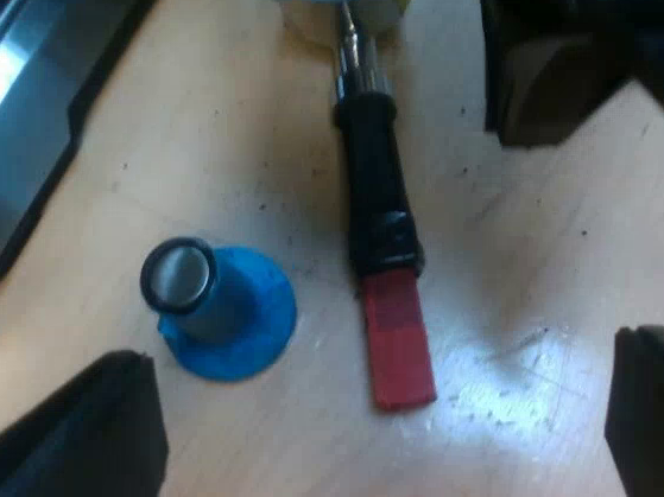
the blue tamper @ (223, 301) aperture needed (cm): 4.8
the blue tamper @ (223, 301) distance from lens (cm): 22.4
